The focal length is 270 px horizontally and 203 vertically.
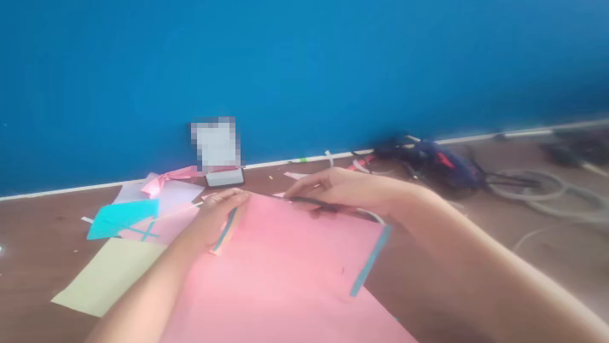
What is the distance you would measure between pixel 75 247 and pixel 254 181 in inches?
14.36

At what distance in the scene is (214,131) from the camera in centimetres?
51.0

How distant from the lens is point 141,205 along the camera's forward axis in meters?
0.457

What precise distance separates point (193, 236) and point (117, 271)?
0.481 ft

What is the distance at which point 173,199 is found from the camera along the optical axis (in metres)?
0.477

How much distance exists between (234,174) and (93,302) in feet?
1.182

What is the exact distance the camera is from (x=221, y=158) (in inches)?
20.22

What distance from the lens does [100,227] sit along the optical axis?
0.397 meters

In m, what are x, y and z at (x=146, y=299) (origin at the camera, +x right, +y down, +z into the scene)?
(-0.177, 0.193, 0.248)

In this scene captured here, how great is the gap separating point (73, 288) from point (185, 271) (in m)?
0.177

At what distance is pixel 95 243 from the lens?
36.8 centimetres

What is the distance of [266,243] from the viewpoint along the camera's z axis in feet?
1.254

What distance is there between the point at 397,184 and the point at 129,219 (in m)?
0.430

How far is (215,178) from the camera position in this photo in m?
0.506

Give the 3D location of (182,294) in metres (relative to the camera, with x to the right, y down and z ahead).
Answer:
(-0.158, 0.216, 0.301)

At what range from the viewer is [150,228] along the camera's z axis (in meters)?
0.405

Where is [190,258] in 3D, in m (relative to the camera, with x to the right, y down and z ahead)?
(-0.158, 0.162, 0.338)
